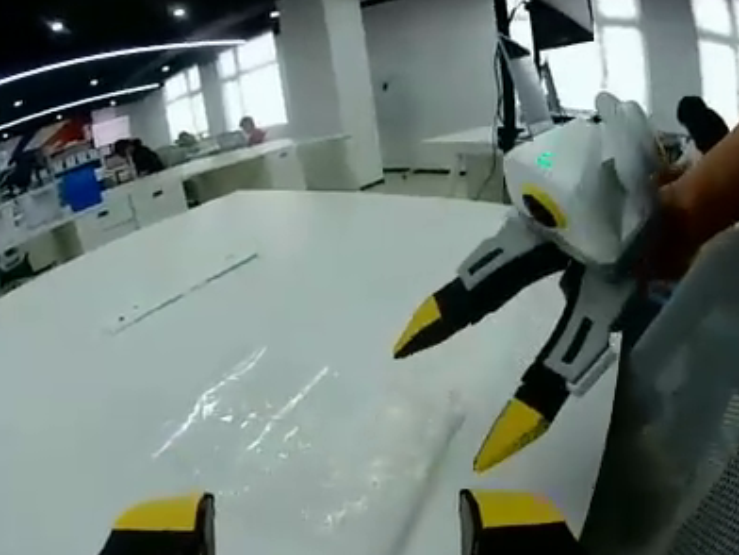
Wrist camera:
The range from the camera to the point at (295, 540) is 215 mm.
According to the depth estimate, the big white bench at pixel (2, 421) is 311 mm from the camera.
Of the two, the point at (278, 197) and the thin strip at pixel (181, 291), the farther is the point at (278, 197).
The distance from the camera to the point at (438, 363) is 382 mm.
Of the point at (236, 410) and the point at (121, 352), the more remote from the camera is the point at (121, 352).
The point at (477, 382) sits 349 mm from the camera.
